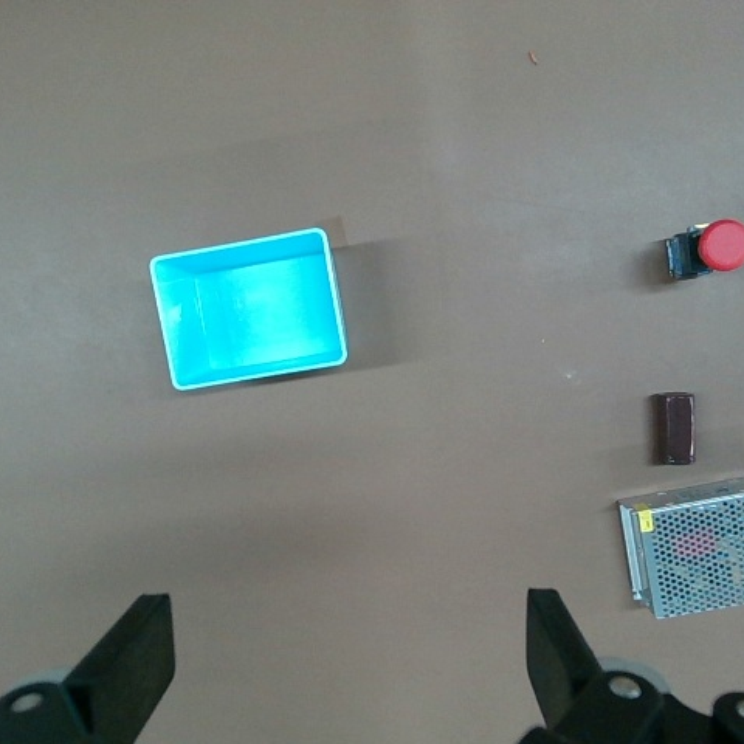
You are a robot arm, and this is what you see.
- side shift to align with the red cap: right: 26.4 centimeters
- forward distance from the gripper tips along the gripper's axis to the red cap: 30.4 centimeters
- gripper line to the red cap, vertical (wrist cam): up: 14.1 centimeters
